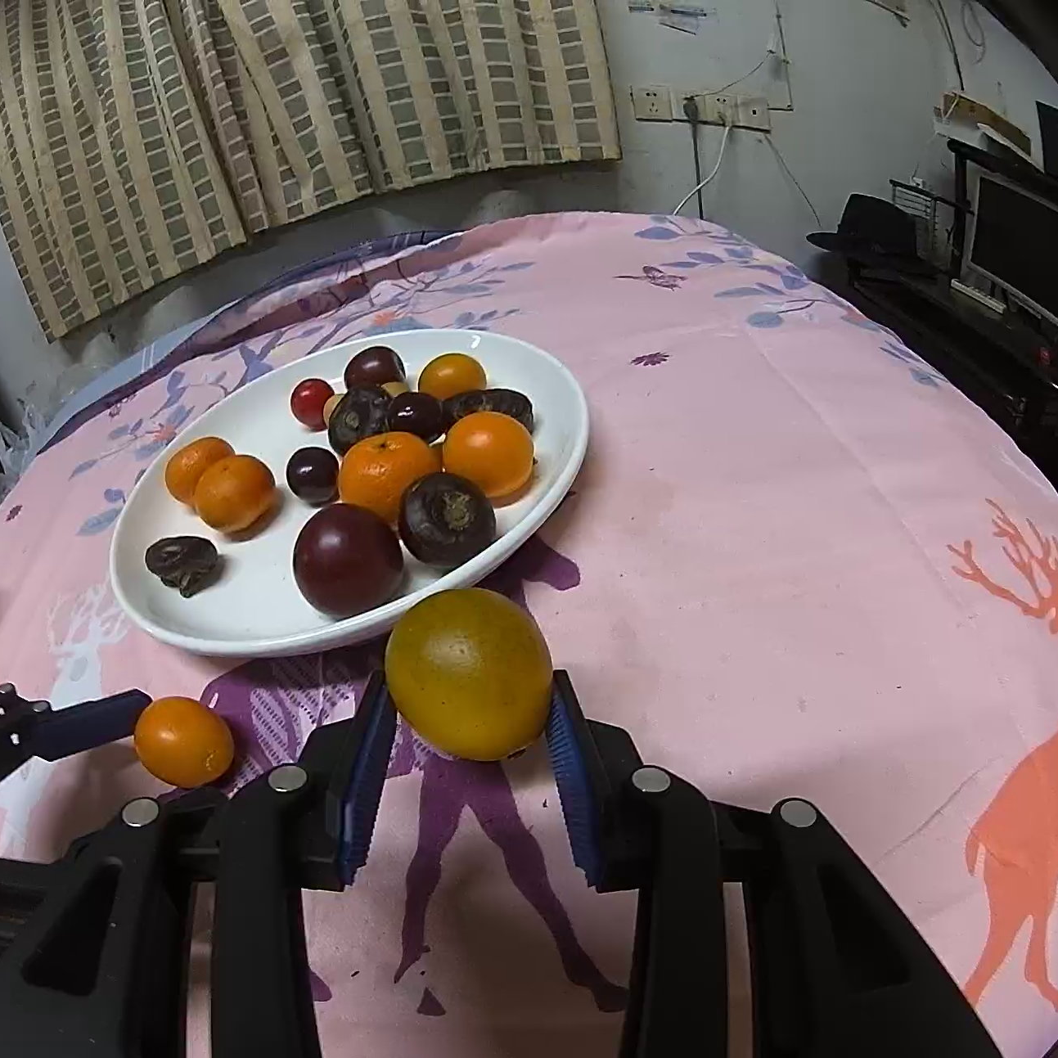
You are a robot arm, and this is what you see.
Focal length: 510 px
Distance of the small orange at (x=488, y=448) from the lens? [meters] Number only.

0.200

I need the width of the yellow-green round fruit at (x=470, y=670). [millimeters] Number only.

37

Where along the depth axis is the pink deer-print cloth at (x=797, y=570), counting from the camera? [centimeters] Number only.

16.4

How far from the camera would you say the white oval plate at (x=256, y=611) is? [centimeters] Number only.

20.2

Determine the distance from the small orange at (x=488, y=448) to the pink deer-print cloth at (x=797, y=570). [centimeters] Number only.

13.2

